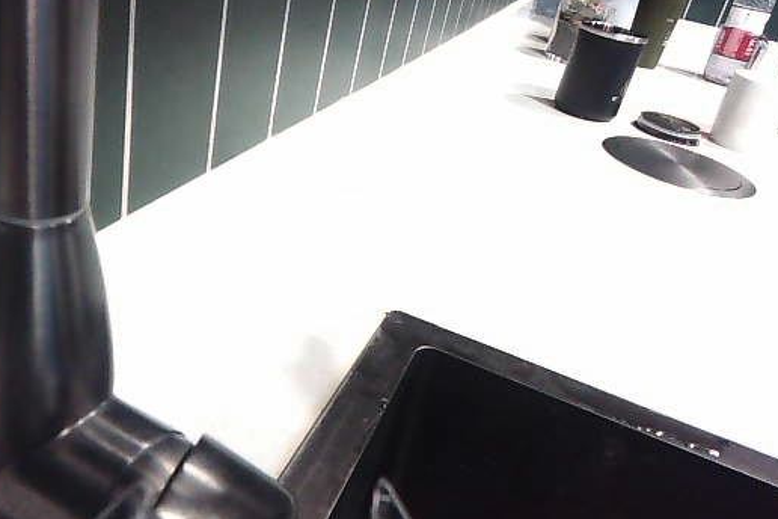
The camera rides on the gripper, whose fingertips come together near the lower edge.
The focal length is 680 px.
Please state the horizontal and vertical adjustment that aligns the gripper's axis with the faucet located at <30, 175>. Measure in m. The gripper should go 0.051 m left and 0.023 m up.
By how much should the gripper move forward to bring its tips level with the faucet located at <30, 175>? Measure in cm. Looks like 6.2 cm.
